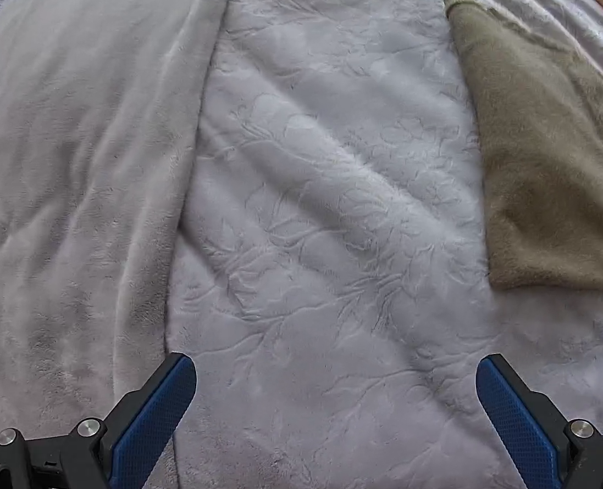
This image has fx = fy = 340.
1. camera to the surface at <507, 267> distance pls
216mm
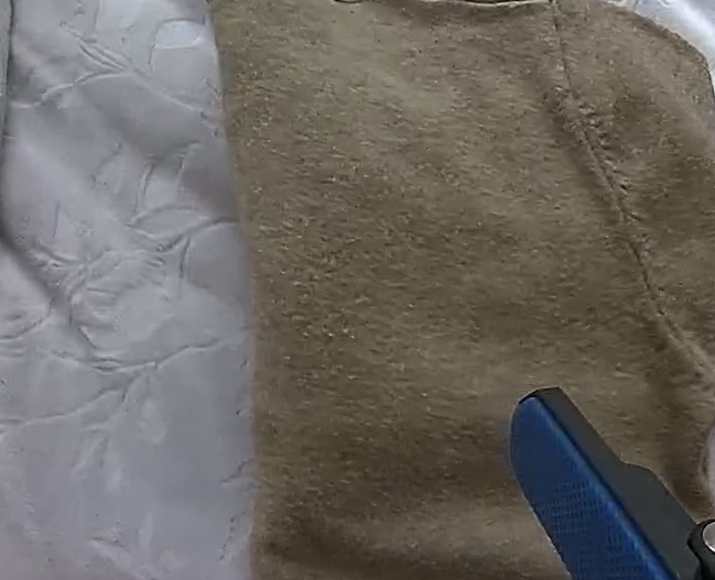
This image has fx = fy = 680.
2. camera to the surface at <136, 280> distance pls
257mm
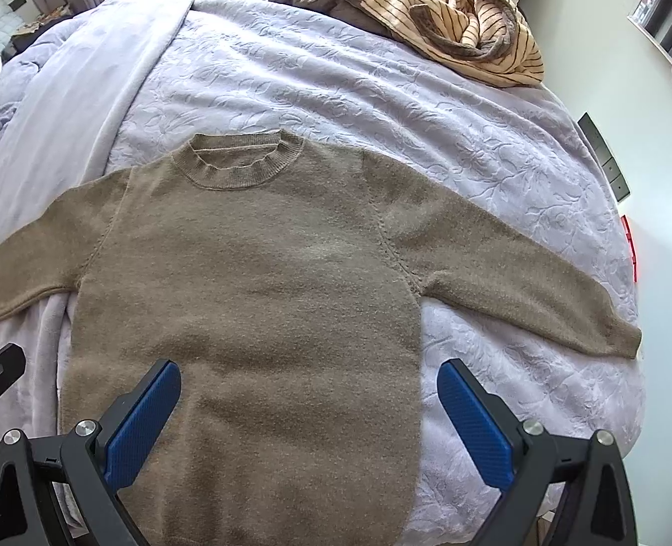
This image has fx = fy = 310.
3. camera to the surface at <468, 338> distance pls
292mm
